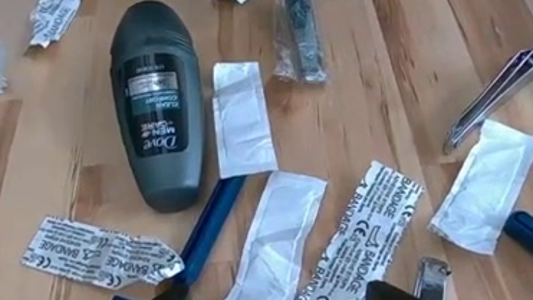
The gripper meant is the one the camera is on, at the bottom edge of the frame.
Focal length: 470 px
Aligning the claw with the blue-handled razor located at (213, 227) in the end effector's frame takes 24 mm left and 25 mm down.
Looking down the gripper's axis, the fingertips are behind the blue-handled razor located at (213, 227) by 108 mm.
